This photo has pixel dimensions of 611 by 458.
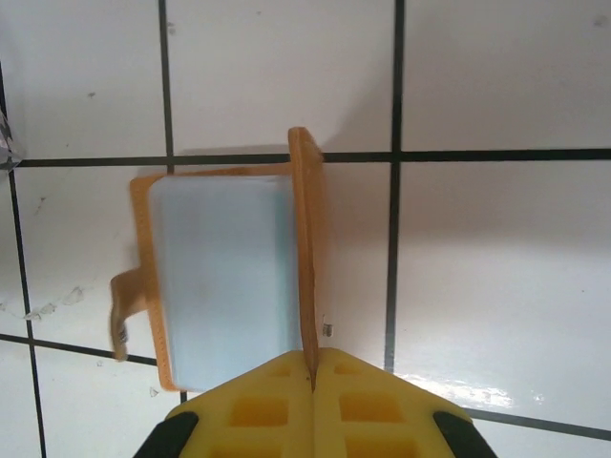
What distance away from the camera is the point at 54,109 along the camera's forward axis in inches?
7.26

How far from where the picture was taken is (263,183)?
0.453 feet

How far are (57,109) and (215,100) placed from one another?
8.7cm

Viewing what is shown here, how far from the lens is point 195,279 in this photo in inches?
5.87

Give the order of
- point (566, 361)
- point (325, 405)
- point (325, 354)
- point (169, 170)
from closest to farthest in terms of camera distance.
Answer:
1. point (325, 405)
2. point (325, 354)
3. point (566, 361)
4. point (169, 170)

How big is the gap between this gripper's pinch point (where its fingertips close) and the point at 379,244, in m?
0.068

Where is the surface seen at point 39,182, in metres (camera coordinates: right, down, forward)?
(-0.138, -0.026, 0.194)

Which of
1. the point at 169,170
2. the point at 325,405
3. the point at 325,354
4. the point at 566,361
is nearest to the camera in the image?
the point at 325,405

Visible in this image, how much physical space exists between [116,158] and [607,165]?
0.648 ft

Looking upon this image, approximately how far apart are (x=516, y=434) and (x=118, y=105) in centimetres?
21.8

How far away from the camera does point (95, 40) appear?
6.78 inches

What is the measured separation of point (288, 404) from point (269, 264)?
0.077 m

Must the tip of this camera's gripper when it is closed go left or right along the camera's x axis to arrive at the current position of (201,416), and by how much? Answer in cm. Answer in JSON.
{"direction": "left", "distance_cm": 1.9}

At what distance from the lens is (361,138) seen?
0.145 metres

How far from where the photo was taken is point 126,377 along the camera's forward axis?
0.196 metres

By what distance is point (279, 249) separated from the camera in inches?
5.49

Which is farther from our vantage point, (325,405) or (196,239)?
(196,239)

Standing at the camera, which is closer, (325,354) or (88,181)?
(325,354)

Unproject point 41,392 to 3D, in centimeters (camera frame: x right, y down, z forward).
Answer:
(-15.3, 9.3, 21.6)

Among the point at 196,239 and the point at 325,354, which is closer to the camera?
the point at 325,354

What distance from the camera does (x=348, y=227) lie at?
0.495 feet

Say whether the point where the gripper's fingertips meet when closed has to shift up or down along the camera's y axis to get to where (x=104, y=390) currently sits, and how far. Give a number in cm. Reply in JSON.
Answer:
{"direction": "down", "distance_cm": 5.1}

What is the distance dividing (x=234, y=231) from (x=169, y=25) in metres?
0.096

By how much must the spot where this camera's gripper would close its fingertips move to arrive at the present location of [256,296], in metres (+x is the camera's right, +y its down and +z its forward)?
(-0.021, -0.010, 0.052)

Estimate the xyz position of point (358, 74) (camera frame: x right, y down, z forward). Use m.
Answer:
(0.020, -0.060, 0.141)

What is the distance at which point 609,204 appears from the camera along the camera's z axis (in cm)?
12.4

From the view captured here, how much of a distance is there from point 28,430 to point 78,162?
167mm
